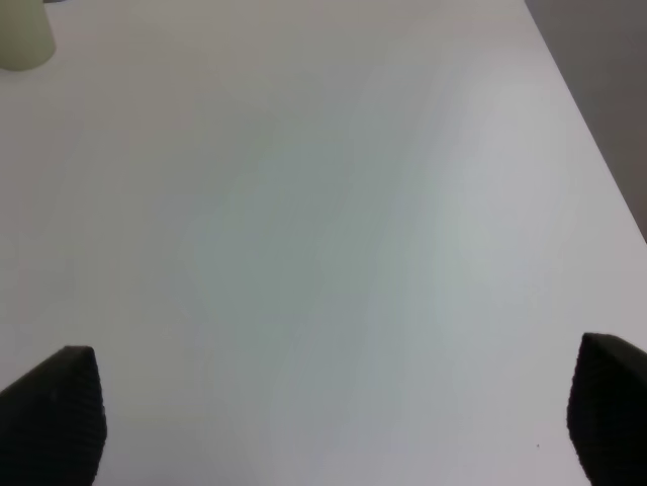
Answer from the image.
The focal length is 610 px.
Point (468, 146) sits 47.8cm from the camera.
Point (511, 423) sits 33.9cm from the camera.
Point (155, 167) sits 45.6cm from the camera.
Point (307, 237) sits 41.7cm from the camera.
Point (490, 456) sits 32.8cm from the camera.
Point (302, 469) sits 32.0cm from the camera.
